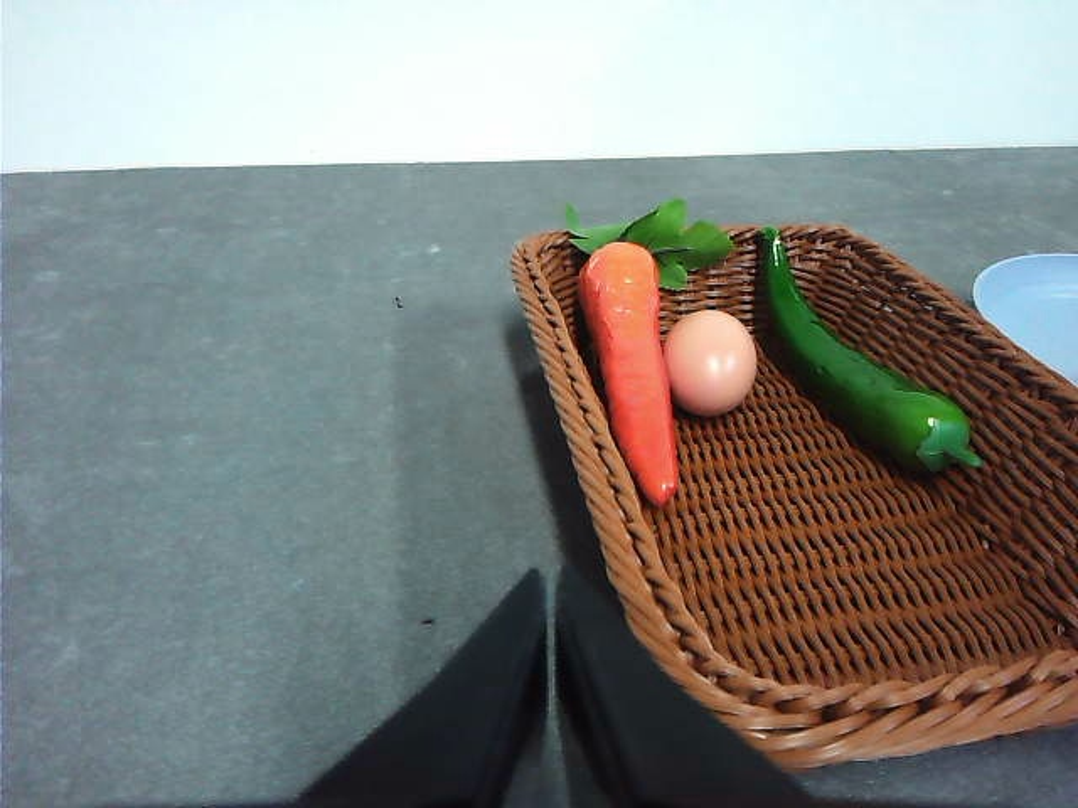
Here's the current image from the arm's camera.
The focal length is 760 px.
Which side of the green chili pepper at (851, 379) do I nudge, left or right, so it ends up farther from the middle of the image? Answer: Left
If the carrot and the green chili pepper at (851, 379) were accidentally swapped, on which side of the green chili pepper at (851, 379) would the carrot then be, right or left? Answer: Right
